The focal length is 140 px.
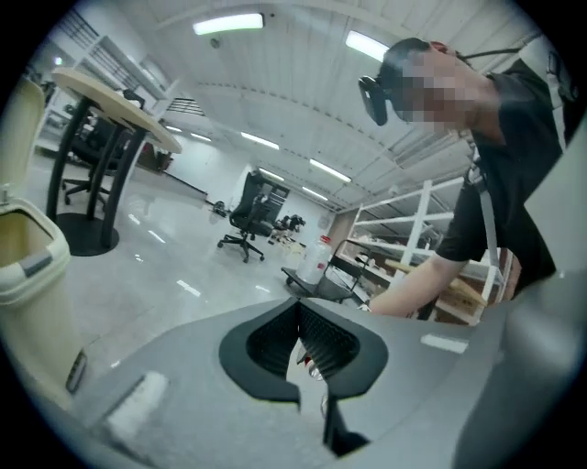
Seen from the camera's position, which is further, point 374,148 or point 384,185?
point 384,185

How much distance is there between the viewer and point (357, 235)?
10.909ft

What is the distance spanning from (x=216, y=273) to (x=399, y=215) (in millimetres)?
3360

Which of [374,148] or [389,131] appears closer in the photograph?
[389,131]

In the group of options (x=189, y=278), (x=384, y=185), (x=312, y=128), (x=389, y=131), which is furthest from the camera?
(x=384, y=185)

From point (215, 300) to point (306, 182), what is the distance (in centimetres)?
583.9

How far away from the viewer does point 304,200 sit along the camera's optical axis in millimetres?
6365

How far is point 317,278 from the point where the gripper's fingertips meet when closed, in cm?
138.7

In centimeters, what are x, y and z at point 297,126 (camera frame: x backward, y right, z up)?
(-295.7, 5.4, 253.9)

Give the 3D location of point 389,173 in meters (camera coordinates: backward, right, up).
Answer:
(-2.900, 2.316, 1.384)

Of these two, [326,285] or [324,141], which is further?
[324,141]

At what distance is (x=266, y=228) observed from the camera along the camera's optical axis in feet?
5.540

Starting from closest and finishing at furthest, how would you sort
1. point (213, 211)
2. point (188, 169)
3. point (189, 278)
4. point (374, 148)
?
1. point (189, 278)
2. point (374, 148)
3. point (213, 211)
4. point (188, 169)

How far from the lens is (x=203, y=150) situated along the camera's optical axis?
482.0cm

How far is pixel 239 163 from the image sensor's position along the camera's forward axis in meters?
4.987

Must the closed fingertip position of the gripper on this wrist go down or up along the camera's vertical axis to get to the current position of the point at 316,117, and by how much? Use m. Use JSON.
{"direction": "up", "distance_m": 2.218}

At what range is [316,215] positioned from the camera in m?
6.366

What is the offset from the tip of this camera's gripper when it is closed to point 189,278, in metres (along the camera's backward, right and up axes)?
(-0.692, -0.750, -0.288)

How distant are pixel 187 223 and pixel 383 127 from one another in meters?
3.612

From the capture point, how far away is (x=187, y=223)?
1.772m

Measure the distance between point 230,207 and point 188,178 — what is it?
2.427 meters

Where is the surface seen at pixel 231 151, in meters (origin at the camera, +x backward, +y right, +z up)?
(-4.923, -2.603, 3.188)

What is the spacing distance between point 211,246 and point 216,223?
146.4 cm

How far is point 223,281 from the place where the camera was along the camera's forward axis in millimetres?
997

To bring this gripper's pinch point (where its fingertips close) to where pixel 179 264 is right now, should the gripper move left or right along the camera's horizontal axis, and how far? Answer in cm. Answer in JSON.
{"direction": "left", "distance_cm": 89.6}

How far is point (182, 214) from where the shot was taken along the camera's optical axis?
6.570ft

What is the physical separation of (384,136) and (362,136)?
42.5cm
